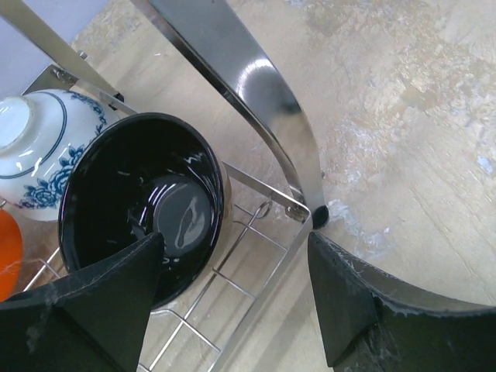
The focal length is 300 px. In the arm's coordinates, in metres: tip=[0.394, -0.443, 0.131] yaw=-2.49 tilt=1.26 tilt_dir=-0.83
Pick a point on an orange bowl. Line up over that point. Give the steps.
Orange bowl: at (11, 238)
Going straight down, the gripper lands at: (273, 271)
Error right in the image ≈ -0.201 m
Error up in the image ≈ 0.024 m
Image right, in the arm's axes = (cos(yaw), sin(yaw)) = (cos(-2.49), sin(-2.49)) = (-0.795, -0.606)
Image up, in the arm's axes = (-sin(yaw), cos(yaw)) = (0.606, -0.795)
Move = error right · image right + error up · image up = -0.201 · (-0.795, -0.606) + 0.024 · (0.606, -0.795) = (0.174, 0.103) m
Target = tip + move = (0.394, -0.443) + (0.174, 0.103) = (0.568, -0.340) m
Length of the move = √(0.174² + 0.103²) = 0.202 m
Lined up already (within 0.02 m)? 0.202 ≥ 0.02, so no
